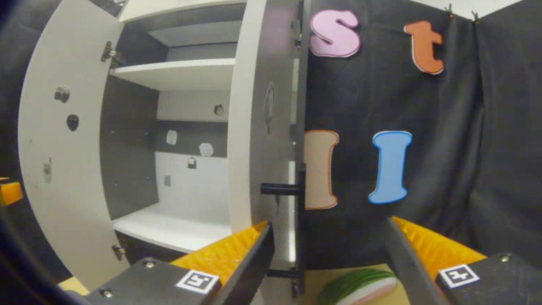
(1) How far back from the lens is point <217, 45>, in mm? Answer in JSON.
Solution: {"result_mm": 673}
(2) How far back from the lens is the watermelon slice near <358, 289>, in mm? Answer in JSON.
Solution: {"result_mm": 584}
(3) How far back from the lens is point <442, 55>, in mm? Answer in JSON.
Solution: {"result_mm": 620}
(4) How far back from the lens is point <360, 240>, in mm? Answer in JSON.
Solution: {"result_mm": 744}
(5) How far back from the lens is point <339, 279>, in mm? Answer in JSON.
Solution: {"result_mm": 684}
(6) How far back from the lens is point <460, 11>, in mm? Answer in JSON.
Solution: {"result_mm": 592}
